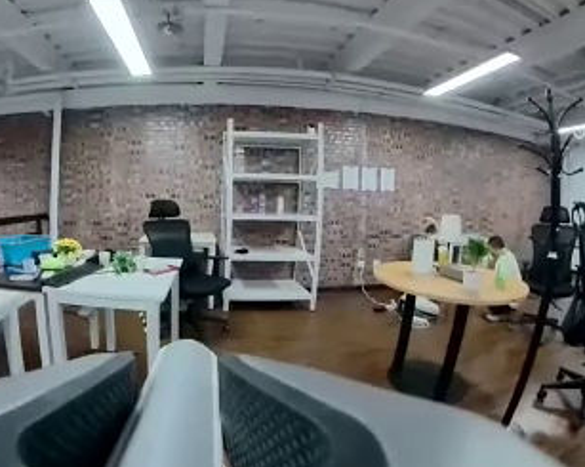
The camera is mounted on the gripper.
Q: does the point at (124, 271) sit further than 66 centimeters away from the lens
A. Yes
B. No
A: A
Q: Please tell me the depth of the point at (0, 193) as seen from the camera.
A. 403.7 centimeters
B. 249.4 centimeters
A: B
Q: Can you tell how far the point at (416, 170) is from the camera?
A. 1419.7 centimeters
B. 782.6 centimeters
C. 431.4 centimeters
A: C
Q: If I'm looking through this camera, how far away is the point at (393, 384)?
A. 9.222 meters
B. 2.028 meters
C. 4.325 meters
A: B
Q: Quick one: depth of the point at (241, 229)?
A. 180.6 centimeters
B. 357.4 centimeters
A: B
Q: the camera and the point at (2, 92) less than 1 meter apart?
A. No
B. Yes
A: A
